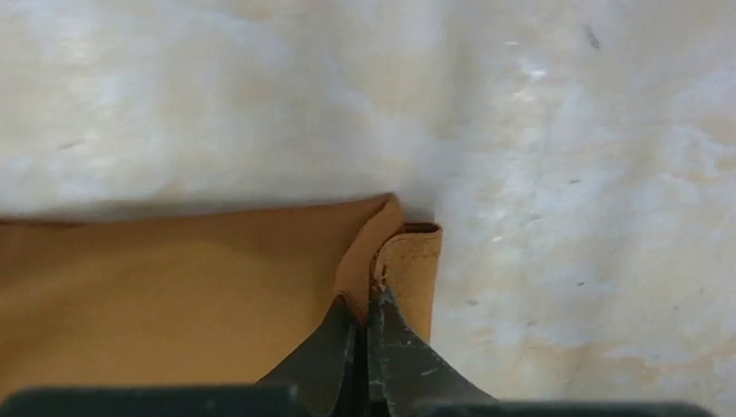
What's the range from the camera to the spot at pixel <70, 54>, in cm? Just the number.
13.4
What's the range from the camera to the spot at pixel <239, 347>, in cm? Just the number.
17.1
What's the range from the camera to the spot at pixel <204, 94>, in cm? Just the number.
13.9
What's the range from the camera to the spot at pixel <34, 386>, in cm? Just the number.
18.0
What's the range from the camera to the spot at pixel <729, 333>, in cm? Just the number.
17.6
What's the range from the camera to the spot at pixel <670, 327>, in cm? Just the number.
17.4
